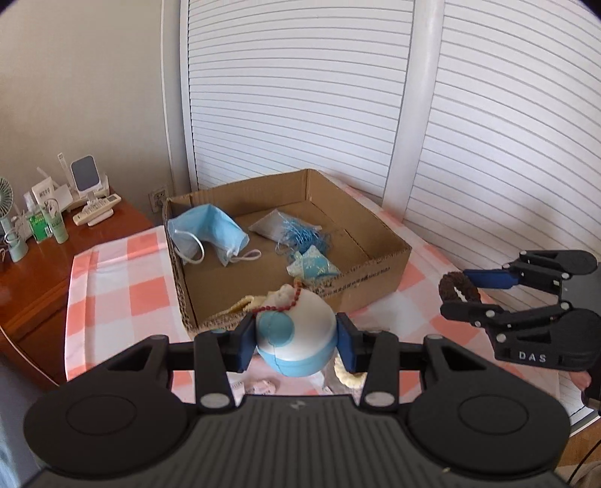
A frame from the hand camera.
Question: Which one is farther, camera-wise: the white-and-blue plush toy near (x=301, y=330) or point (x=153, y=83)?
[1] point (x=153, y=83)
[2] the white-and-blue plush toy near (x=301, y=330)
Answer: 1

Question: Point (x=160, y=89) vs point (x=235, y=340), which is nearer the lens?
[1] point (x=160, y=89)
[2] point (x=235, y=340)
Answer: 2

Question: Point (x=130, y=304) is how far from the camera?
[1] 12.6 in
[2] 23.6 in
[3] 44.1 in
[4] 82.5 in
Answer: 1

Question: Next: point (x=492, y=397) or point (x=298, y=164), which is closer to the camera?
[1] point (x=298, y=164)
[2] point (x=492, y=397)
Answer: 2

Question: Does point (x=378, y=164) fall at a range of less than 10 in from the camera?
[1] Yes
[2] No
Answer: 2

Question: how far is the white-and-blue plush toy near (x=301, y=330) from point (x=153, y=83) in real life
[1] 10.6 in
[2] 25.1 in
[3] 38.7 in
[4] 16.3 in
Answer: 3

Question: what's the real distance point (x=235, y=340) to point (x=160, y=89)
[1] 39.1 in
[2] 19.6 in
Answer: 1

